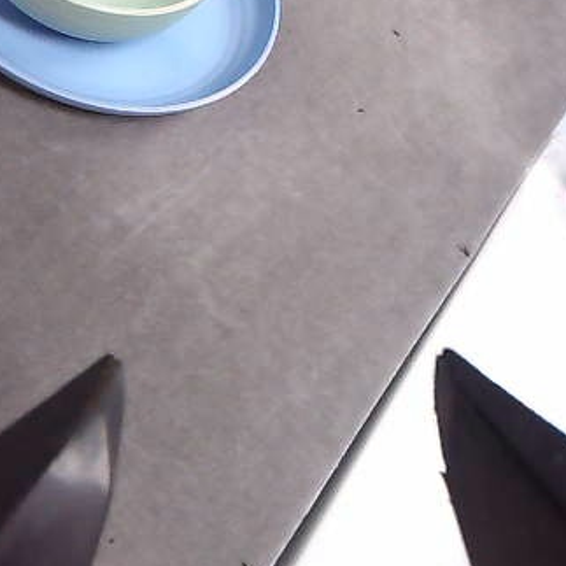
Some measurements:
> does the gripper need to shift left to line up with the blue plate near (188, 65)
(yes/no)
yes
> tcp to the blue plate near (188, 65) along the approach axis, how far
around 34.1 centimeters
